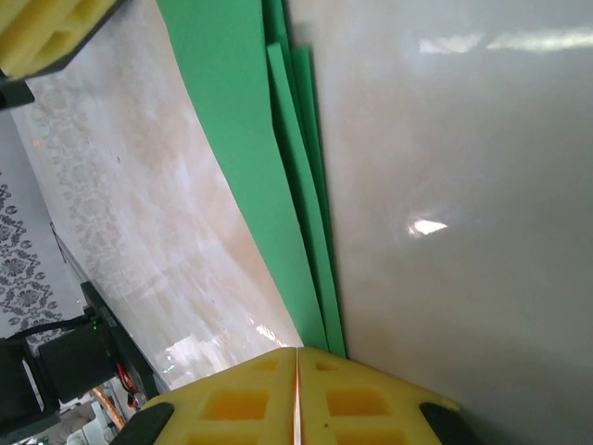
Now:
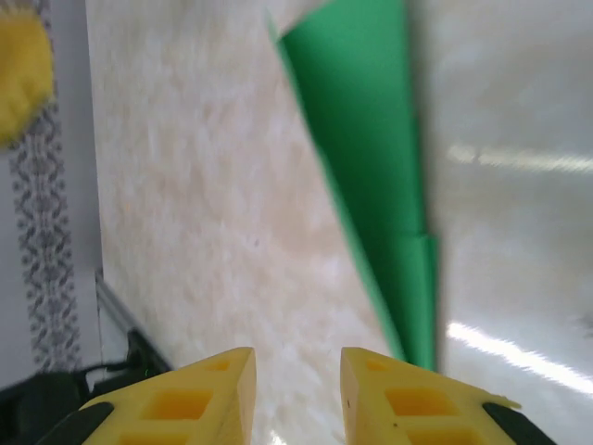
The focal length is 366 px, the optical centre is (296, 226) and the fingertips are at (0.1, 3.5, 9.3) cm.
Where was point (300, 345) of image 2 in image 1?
[189, 294]
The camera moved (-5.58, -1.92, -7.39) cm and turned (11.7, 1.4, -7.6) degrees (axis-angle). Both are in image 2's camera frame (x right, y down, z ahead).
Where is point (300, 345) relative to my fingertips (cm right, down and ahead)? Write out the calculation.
In image 1: (189, 294)
Lens distortion: small
Without the rotation = (189, 294) rotated by (-11.7, -1.4, 7.6) degrees = (159, 359)
Disparity in x = 159 − 300 = -141 px
Pixels from centre = 159 − 296 = -137 px
Depth = (focal length × move right − pixels from centre × move ahead) ÷ disparity = (366 × (-5.58) − (-137) × (-7.39)) ÷ (-141) = (-2042.28 − 1012.43) ÷ (-141) = -3054.71 ÷ (-141) = 21.7 cm
Right of the camera = (x − centre x) × depth ÷ focal length = (300 − 296) × 21.7 ÷ 366 = 0.2 cm
Down from the camera = (y − centre y) × depth ÷ focal length = (345 − 226) × 21.7 ÷ 366 = 7.1 cm
Offset = (right, down, depth) − fingertips = (0.2, 7.1, 21.7) − (0.1, 3.5, 9.3) = (0.1, 3.6, 12.4) cm
Between the fingers? no
